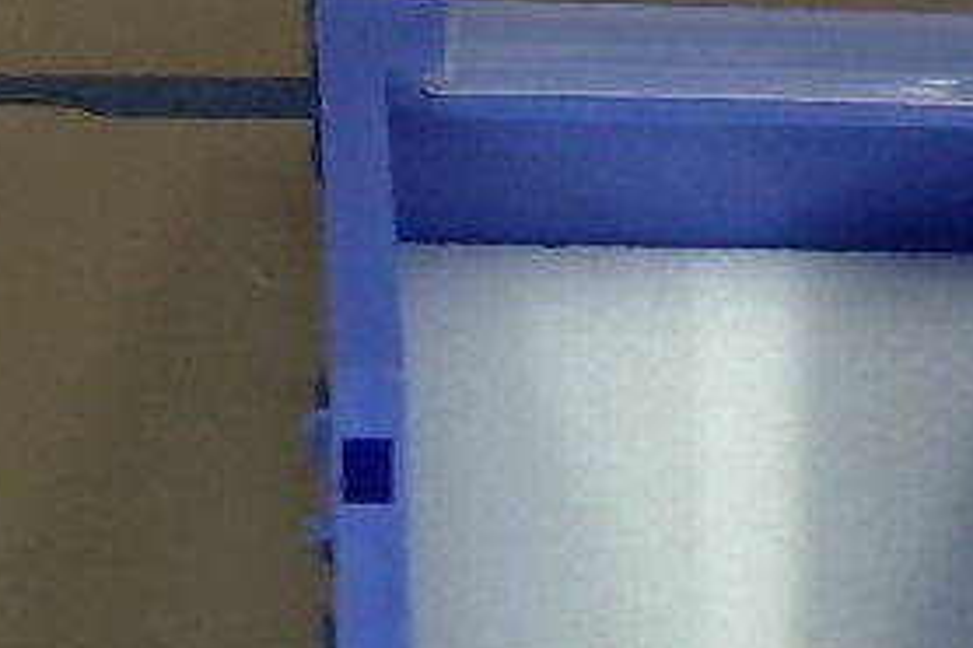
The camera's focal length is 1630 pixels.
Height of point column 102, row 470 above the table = 0.00 m
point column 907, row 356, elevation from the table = 0.03 m
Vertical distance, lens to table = 0.39 m
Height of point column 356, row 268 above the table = 0.12 m
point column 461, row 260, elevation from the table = 0.03 m
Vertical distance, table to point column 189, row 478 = 0.00 m
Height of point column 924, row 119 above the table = 0.07 m
